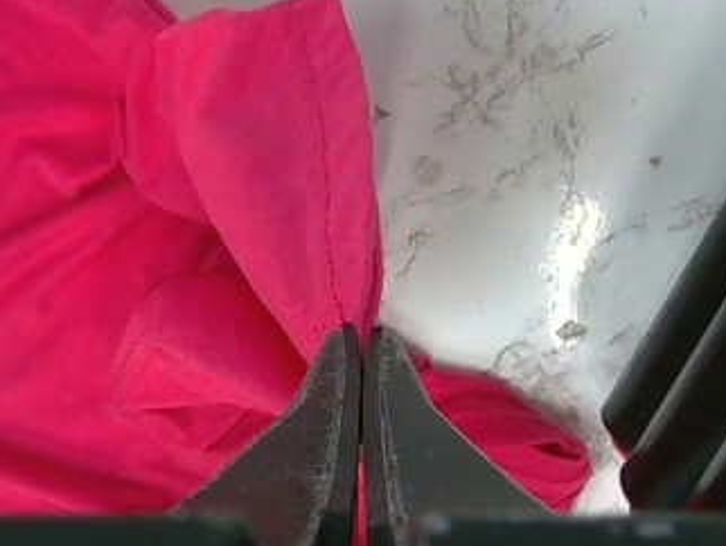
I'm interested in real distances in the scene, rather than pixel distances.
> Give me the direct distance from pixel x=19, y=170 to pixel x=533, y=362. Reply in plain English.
That's roughly 25.3 centimeters.
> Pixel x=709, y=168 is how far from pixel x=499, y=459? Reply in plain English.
Roughly 15.2 centimeters.
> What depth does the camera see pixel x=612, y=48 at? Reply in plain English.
I'd estimate 36.3 centimeters.
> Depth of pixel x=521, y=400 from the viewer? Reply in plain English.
40.2 centimeters or so.
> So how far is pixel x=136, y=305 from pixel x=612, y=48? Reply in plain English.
I get 24.0 centimeters.
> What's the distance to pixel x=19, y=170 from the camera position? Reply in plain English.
That's 41.1 centimeters.
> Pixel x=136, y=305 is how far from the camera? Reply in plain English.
Around 41.1 centimeters.
